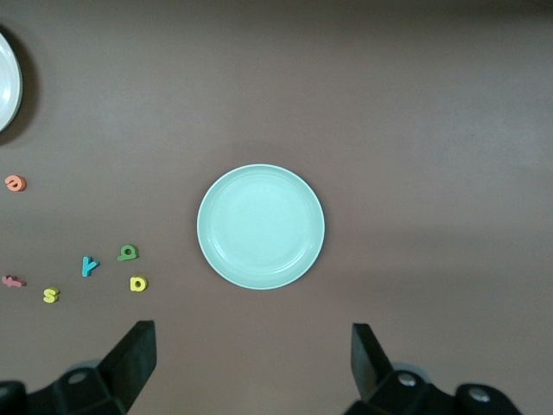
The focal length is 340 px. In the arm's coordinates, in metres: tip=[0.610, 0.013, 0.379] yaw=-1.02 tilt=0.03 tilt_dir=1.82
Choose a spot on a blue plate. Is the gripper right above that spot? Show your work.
Blue plate: pixel (260, 215)
Where the gripper would land: (276, 221)
Gap right in the picture ≈ -0.026 m
Gap up in the picture ≈ 0.009 m
Picture right, in the arm's axes = (cos(yaw), sin(yaw)) = (cos(-1.02), sin(-1.02)) = (0.523, -0.852)
Picture up, in the arm's axes = (-sin(yaw), cos(yaw)) = (0.852, 0.523)
Move = gap right × picture right + gap up × picture up = -0.026 × (0.523, -0.852) + 0.009 × (0.852, 0.523) = (-0.006, 0.027) m
Target = tip + move = (0.610, 0.013) + (-0.006, 0.027) = (0.604, 0.040) m
Distance to move = √((-0.006)² + 0.027²) = 0.028 m
Lined up (within 0.02 m)? 0.028 ≥ 0.02, so no
